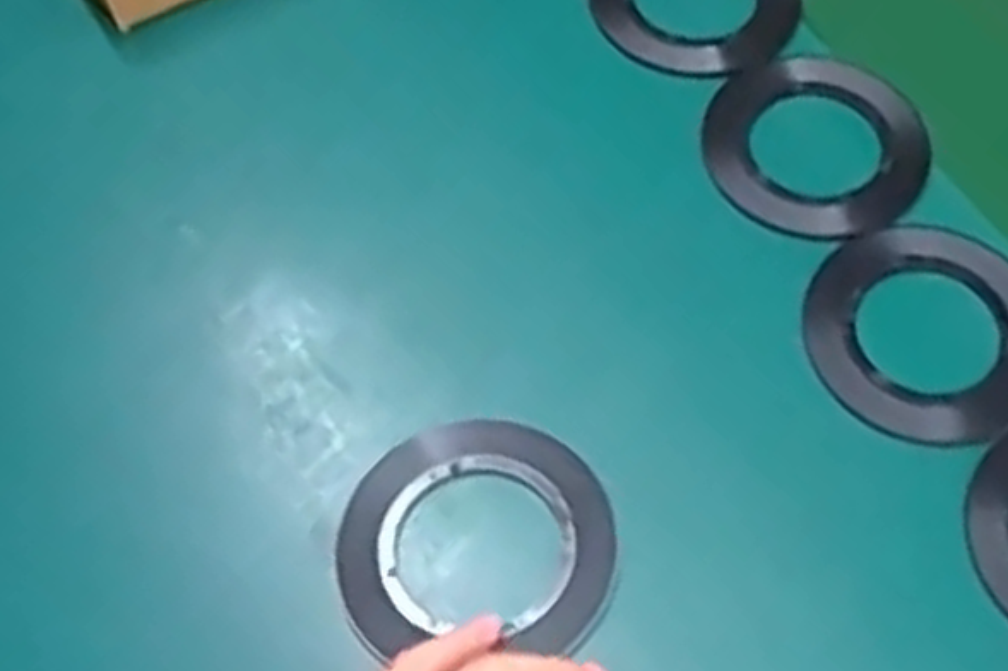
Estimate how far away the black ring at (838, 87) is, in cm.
56.3
